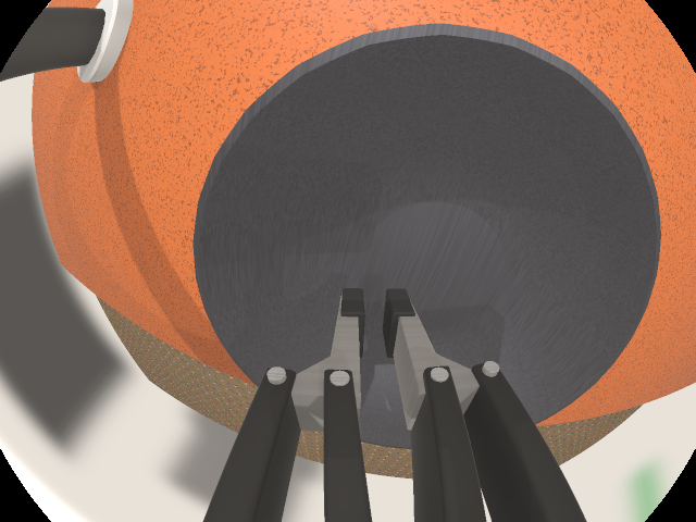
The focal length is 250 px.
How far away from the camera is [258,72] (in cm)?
9.1

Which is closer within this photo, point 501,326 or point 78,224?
point 501,326

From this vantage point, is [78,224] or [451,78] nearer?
[451,78]

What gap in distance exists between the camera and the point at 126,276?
8.26 inches

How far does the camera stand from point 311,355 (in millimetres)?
132

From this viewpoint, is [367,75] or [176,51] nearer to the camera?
[367,75]

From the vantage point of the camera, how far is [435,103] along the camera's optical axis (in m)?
0.060

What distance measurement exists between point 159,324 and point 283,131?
30.0cm

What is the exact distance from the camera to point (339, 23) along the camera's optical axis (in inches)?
2.88

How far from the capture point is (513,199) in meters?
0.087

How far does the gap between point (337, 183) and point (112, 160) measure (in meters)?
0.221

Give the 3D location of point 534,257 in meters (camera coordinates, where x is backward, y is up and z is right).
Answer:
(-0.096, 0.002, 0.091)

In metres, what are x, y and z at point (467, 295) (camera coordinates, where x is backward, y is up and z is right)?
(-0.120, -0.018, 0.064)

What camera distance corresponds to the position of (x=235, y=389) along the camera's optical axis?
88.32 inches

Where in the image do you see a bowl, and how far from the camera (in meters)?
[433,214], 0.105 meters

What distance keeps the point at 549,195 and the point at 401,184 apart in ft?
0.210

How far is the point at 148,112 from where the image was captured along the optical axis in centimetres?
10.9

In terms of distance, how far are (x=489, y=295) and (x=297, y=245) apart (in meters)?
0.103
